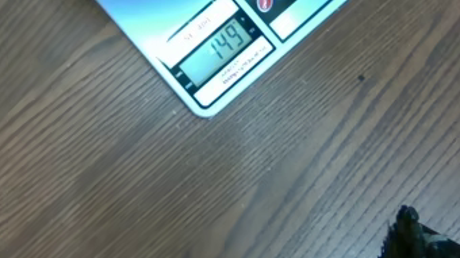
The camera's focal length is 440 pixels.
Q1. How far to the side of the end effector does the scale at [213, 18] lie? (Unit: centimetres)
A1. Right 2.2cm.

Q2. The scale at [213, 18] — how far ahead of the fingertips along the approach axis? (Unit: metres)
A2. 0.231m.

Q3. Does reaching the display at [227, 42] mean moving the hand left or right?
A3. Right.

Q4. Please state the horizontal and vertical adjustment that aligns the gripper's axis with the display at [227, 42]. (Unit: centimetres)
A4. Right 3.2cm / down 3.9cm.

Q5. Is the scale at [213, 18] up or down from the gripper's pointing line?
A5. Down.

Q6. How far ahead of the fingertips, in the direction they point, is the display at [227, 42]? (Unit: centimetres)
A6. 22.5cm.

